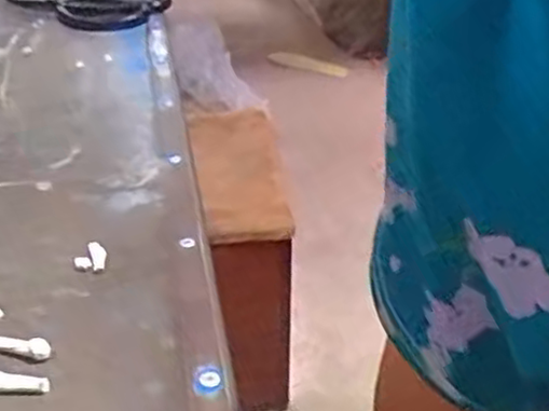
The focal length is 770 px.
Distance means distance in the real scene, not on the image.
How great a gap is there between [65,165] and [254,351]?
2.063 ft

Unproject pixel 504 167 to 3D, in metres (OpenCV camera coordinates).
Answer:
(0.054, -0.009, 0.182)

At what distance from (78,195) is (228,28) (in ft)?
7.152

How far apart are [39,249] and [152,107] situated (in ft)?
0.635

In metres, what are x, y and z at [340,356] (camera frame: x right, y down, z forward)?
(0.105, 0.241, 1.223)

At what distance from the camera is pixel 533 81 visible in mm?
164

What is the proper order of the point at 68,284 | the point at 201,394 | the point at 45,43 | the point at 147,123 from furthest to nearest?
the point at 45,43, the point at 147,123, the point at 68,284, the point at 201,394

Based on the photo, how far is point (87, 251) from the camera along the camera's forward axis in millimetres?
376

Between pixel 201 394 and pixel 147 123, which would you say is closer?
pixel 201 394

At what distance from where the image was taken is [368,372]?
1186 millimetres

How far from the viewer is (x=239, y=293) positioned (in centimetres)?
100.7

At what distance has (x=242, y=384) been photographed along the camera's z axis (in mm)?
1061

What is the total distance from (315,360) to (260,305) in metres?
0.236

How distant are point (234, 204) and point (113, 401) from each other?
685mm

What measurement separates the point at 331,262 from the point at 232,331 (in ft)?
1.723

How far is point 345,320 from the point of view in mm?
1283

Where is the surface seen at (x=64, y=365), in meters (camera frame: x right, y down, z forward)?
(-0.085, 0.065, 0.313)

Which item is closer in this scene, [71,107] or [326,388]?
[71,107]

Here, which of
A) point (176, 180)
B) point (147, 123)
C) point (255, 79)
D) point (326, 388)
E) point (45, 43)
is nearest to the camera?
point (176, 180)

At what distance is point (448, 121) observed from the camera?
0.190m

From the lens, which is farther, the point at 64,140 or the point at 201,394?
the point at 64,140

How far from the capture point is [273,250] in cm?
98.6

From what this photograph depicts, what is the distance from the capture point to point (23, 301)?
0.350m
